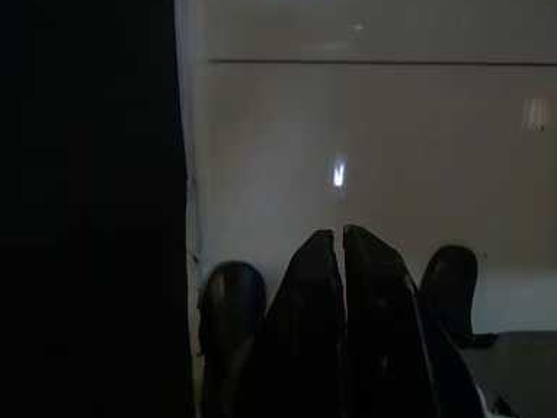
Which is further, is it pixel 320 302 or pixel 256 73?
pixel 256 73

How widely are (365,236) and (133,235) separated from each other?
52.9 centimetres

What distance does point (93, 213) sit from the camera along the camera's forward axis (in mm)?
590

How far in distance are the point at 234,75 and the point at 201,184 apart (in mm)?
118

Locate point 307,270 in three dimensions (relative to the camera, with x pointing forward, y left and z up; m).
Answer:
(0.087, -0.004, -0.009)

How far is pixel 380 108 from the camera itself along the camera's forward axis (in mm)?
649

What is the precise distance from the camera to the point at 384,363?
73mm

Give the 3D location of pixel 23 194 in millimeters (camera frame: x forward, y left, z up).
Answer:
(571, 239, 14)

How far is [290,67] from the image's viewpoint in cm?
62.4

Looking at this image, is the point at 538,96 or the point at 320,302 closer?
the point at 320,302

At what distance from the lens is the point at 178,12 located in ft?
1.921

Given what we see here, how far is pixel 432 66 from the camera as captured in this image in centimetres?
65.4

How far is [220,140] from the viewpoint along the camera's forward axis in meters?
0.617

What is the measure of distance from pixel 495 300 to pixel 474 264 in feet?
0.195

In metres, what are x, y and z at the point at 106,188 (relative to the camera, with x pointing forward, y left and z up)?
(0.590, 0.167, 0.021)

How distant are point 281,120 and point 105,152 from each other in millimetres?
182

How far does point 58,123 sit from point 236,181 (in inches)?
7.14

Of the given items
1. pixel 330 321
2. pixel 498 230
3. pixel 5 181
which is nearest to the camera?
pixel 330 321

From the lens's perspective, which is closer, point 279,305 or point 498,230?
point 279,305

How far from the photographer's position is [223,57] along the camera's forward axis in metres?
0.605

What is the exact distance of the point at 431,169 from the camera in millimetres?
667

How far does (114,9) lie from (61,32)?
0.053 meters

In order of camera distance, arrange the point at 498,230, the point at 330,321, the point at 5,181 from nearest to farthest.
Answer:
the point at 330,321 < the point at 5,181 < the point at 498,230
